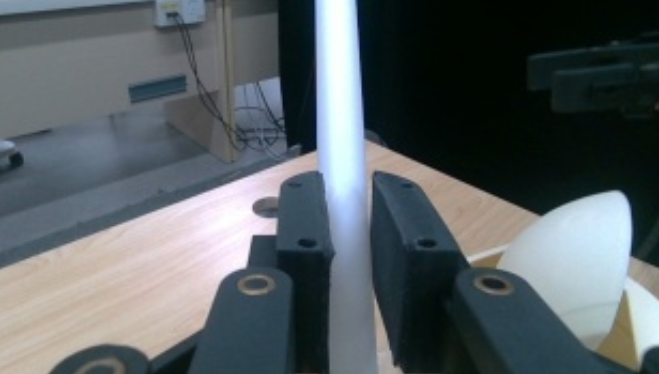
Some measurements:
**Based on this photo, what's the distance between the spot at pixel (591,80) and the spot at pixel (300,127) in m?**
1.4 m

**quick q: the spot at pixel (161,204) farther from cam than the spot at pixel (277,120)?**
No

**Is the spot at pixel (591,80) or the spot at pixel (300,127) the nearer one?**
The spot at pixel (591,80)

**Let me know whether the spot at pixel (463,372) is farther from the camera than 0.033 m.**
Yes

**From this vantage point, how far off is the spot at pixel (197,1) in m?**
1.5 m

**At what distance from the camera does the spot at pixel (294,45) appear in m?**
1.5 m

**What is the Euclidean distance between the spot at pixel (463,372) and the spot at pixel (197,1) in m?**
1.6 m

